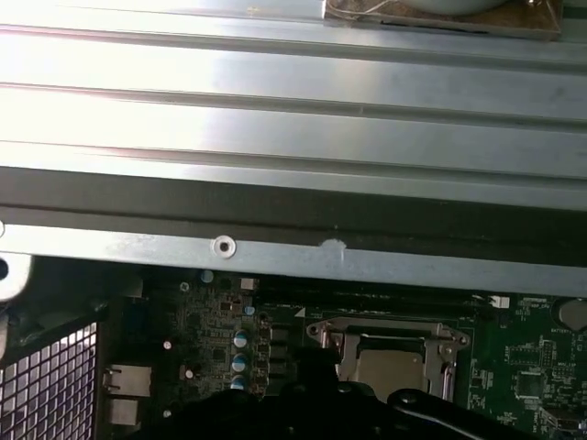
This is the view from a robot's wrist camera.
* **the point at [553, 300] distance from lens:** 23.0 centimetres
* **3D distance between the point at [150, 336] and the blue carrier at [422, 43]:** Not visible
